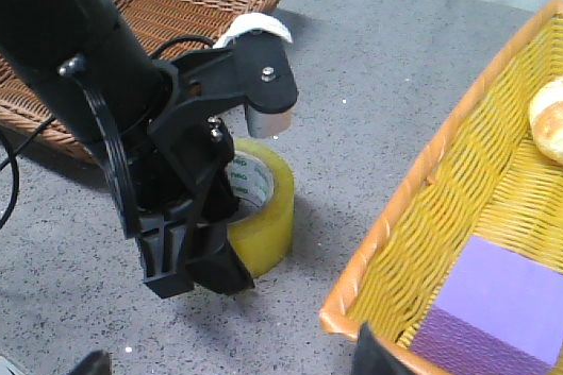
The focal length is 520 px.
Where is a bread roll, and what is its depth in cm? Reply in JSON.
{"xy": [548, 111], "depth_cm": 40.4}
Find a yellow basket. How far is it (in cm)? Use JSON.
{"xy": [479, 180], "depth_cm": 39.8}
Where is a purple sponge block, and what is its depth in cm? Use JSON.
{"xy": [494, 328], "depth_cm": 26.0}
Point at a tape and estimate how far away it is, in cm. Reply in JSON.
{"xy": [262, 180], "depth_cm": 39.8}
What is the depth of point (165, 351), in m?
0.35
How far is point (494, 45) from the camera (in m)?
0.56
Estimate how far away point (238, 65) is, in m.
0.25
